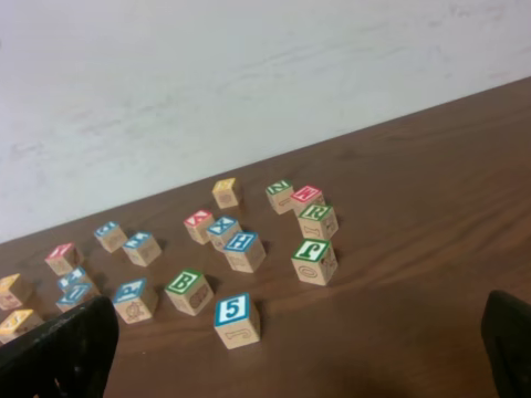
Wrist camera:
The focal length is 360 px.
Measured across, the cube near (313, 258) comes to four centimetres.
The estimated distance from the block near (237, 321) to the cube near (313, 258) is nine centimetres.
